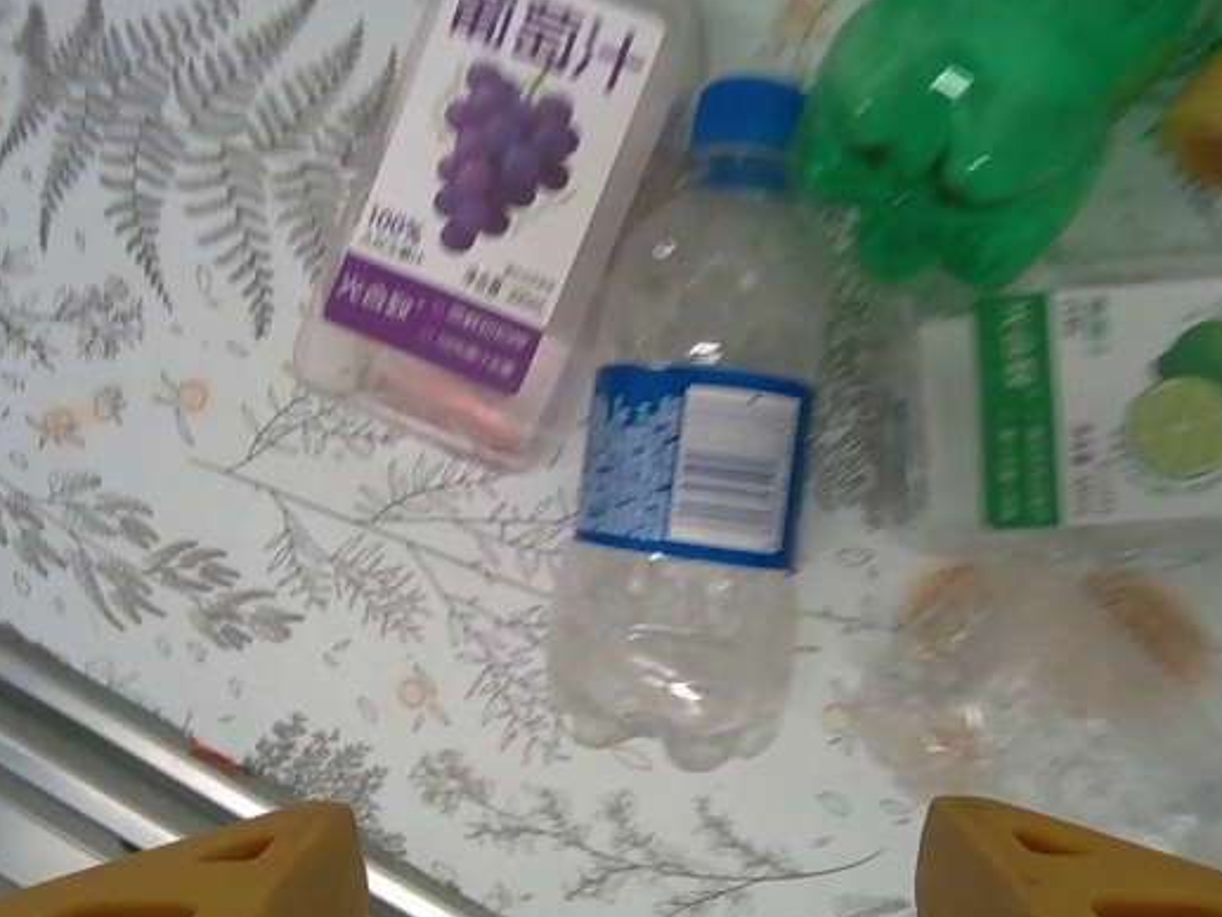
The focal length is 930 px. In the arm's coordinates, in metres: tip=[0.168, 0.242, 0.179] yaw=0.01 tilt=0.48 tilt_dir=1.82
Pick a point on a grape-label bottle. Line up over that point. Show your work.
Grape-label bottle: pixel (497, 192)
Where the gripper would land: (702, 670)
Gap right in the picture ~ -0.047 m
Gap up in the picture ~ 0.108 m
Picture right, in the arm's axes = (cos(yaw), sin(yaw)) = (cos(0.01), sin(0.01)) = (1.000, 0.010)
Picture up, in the arm's axes = (-sin(yaw), cos(yaw)) = (-0.010, 1.000)
Move = gap right * picture right + gap up * picture up = -0.047 * (1.000, 0.010) + 0.108 * (-0.010, 1.000) = (-0.048, 0.108) m
New position = tip + move = (0.168, 0.242) + (-0.048, 0.108) = (0.120, 0.350) m
Distance to move = sqrt((-0.048)**2 + 0.108**2) = 0.118 m
Lined up to begin with (within 0.02 m)? 0.118 >= 0.02, so no
